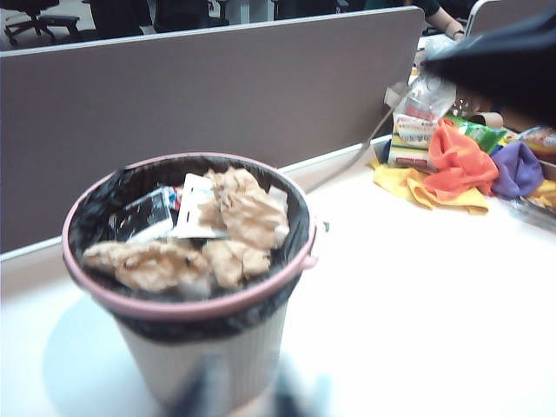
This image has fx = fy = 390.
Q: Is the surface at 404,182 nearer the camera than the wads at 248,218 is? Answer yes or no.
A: no
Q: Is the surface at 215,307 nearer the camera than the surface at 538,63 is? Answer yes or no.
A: no
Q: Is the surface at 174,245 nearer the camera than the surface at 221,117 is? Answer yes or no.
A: yes
